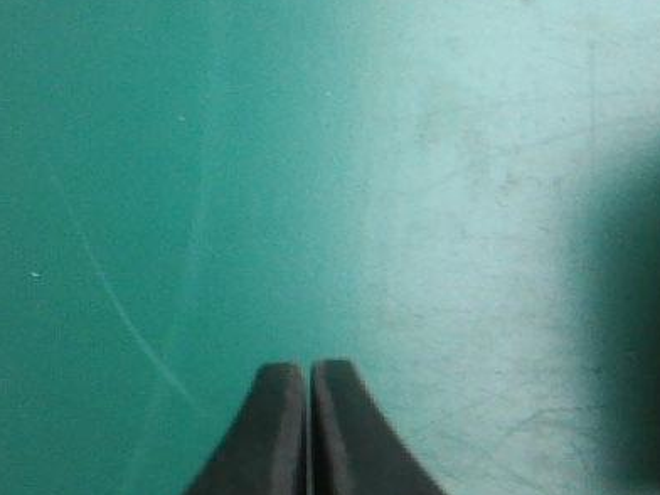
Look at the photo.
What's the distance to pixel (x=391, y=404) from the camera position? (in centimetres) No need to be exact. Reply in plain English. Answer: Pixel (x=391, y=404) lies at roughly 32 centimetres from the camera.
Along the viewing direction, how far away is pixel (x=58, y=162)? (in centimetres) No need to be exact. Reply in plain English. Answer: Along the camera's viewing axis, pixel (x=58, y=162) is 33 centimetres out.
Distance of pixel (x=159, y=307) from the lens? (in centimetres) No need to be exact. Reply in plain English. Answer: Measured from the camera, pixel (x=159, y=307) is 33 centimetres away.
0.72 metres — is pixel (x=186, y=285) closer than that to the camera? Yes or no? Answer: Yes
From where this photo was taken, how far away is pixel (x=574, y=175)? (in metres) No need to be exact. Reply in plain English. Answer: Along the camera's viewing axis, pixel (x=574, y=175) is 0.33 metres out.
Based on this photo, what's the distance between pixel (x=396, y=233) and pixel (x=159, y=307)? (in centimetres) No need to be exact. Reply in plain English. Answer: Taking depth into account, pixel (x=396, y=233) and pixel (x=159, y=307) are 10 centimetres apart.
